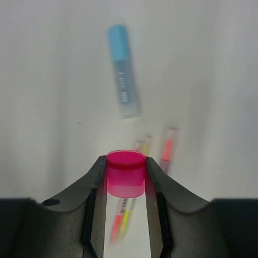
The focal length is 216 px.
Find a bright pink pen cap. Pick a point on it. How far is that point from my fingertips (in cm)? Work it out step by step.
Where the fingertips would meet: at (126, 162), depth ≈ 14.9 cm
Bright pink pen cap: at (126, 175), depth ≈ 13.5 cm
Forward = object depth - fingertip depth = 13.5 - 14.9 = -1.4 cm
Right of the fingertips ≈ 0.0 cm
Down from the fingertips ≈ 0.6 cm
Distance = √(forward² + right² + down²) = √((-1.4)² + 0.0² + 0.6²) = 1.5 cm
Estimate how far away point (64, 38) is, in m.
0.31
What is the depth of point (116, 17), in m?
0.29
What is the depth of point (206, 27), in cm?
25.5
